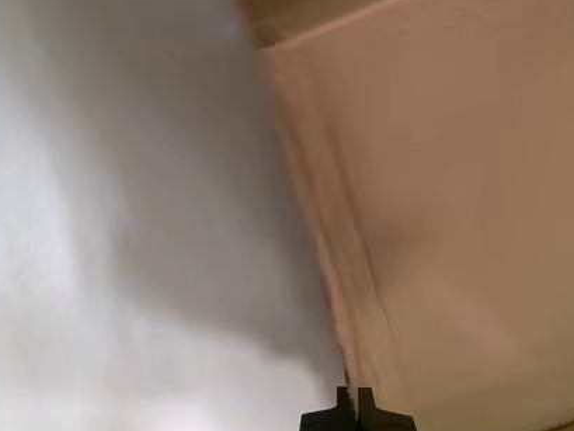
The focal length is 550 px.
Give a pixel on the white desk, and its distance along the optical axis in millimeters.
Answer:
(39, 211), 177 millimeters

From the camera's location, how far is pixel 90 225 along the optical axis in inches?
7.20

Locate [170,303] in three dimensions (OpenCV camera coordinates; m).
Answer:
(-0.041, 0.032, 0.201)

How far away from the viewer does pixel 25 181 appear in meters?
0.173

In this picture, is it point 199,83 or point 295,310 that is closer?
point 199,83

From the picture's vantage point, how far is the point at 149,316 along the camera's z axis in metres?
0.201

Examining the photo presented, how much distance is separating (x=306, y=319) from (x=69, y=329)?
0.289 feet

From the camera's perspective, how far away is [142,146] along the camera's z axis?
0.179 metres

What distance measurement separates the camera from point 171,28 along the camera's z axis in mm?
169

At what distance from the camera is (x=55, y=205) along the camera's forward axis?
178mm

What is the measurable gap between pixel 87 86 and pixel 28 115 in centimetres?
1.9

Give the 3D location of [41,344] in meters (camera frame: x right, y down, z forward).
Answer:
(-0.086, 0.045, 0.200)

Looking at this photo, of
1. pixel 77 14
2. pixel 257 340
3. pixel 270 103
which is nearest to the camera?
pixel 77 14

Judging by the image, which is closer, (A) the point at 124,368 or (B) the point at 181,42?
(B) the point at 181,42

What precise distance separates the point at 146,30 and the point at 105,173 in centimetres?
4.6

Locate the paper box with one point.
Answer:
[532, 170]

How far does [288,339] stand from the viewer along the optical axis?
225 mm

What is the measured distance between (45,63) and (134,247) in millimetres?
64

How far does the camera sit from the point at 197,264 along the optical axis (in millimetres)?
198
